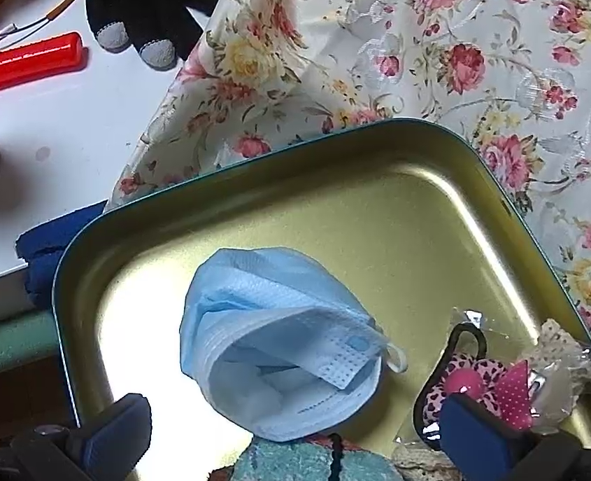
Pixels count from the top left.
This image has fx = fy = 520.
**Can you tell how far the spot at pixel column 203, row 344 is from the camera in centimetres? Reply in plain English.**
Seen from the camera, the spot at pixel column 203, row 344 lies at a depth of 17.1 cm.

**closer one? the spot at pixel column 105, row 172 / the spot at pixel column 499, row 177
Reply in plain English.**
When the spot at pixel column 105, row 172 and the spot at pixel column 499, row 177 are compared by distance to the camera, the closer is the spot at pixel column 499, row 177.

**Where along the depth axis is the spot at pixel column 55, row 193, counting from the camera in centimetres? Reply in plain English.**
The estimated depth of the spot at pixel column 55, row 193 from the camera is 27.0 cm.

**Estimate the camera's range to the spot at pixel column 239, row 450. [centimetres] Reply in plain English.**
From where the picture was taken, the spot at pixel column 239, row 450 is about 19.9 cm away.

**quick q: the spot at pixel column 4, row 32 farther from cam than the spot at pixel column 257, row 446?**
yes

**I'm wondering how far the spot at pixel column 203, row 344 is from the spot at pixel column 55, row 193. [centimetres] Reply in plain English.**
The direct distance between the spot at pixel column 55, row 193 and the spot at pixel column 203, row 344 works out to 15.5 cm.

